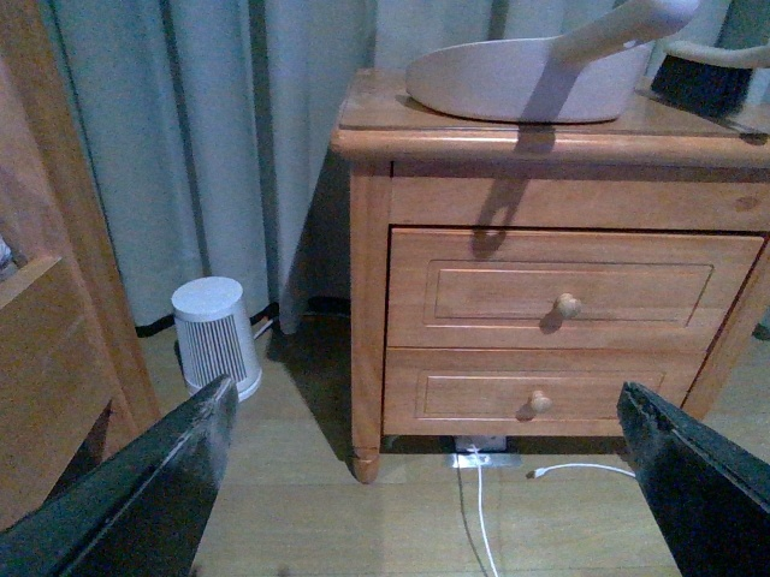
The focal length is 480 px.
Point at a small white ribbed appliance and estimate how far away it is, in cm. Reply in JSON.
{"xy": [218, 338], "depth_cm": 75.7}
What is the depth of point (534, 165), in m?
0.428
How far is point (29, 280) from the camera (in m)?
0.378
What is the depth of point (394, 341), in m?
0.535
